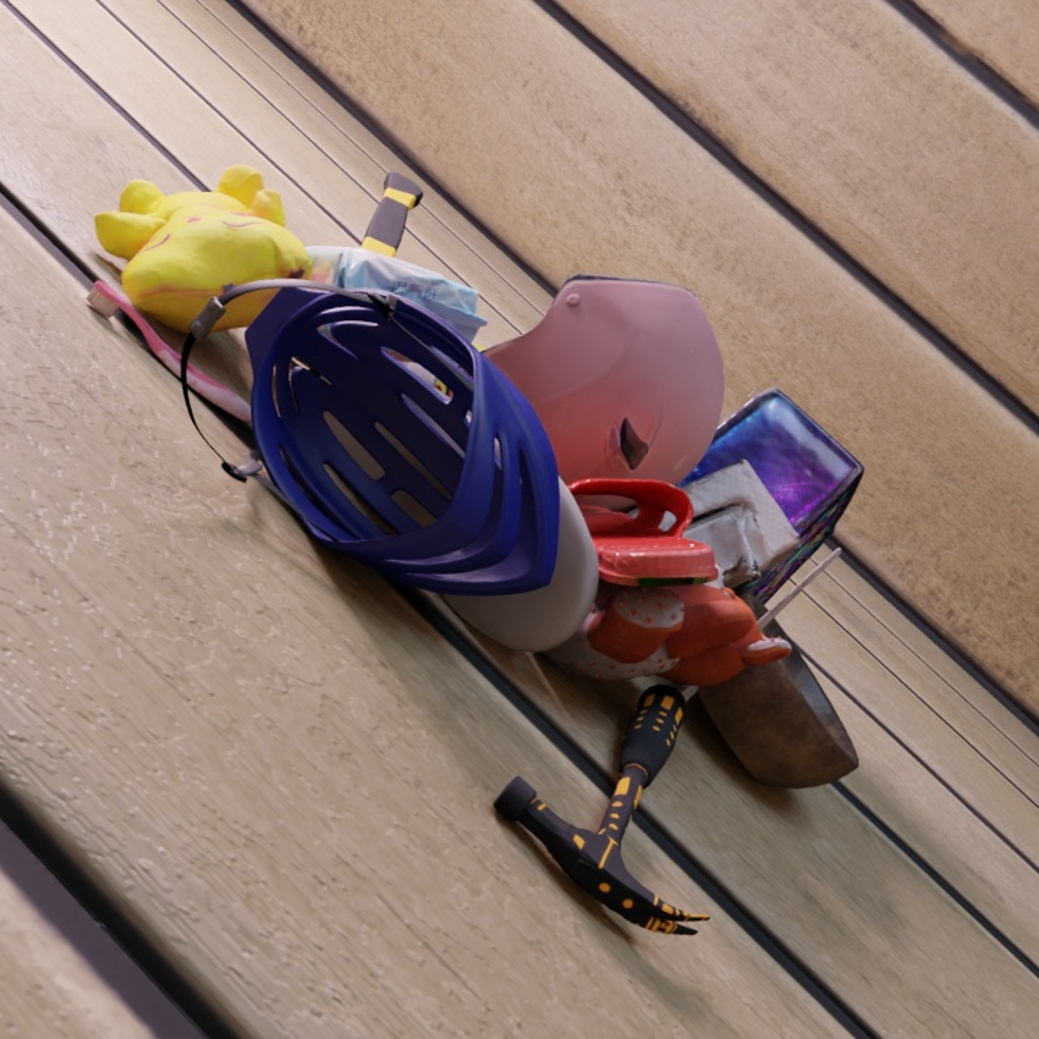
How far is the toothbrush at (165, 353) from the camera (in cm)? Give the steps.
Edges: (92, 289), (250, 417)
Actual size across the line of sight ≈ 13.1 cm
Size in pixels = √((250 − 92)² + (417 − 289)²) = 203 px
Focal length ≈ 1320 px
Distance from the camera = focal length × actual size ÷ size in pixels = 1320 × 13.1 ÷ 203 = 85.2 cm
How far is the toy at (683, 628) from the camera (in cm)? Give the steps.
Edges: (547, 653), (790, 646)
Actual size across the line of sight ≈ 17.0 cm
Size in pixels = √((790 − 547)² + (653 − 646)²) = 243 px
Distance from the camera = focal length × actual size ÷ size in pixels = 1320 × 17.0 ÷ 243 = 92.3 cm
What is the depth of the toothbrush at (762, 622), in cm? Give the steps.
Edges: (683, 697), (842, 549)
Actual size across the line of sight ≈ 16.2 cm
Size in pixels = √((842 − 683)² + (697 − 549)²) = 217 px
Distance from the camera = focal length × actual size ÷ size in pixels = 1320 × 16.2 ÷ 217 = 98.5 cm
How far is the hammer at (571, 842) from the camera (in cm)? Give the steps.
Edges: (658, 685), (658, 933)
Actual size across the line of sight ≈ 15.0 cm
Size in pixels = 933 − 685 = 248 px
Distance from the camera = focal length × actual size ÷ size in pixels = 1320 × 15.0 ÷ 248 = 79.8 cm
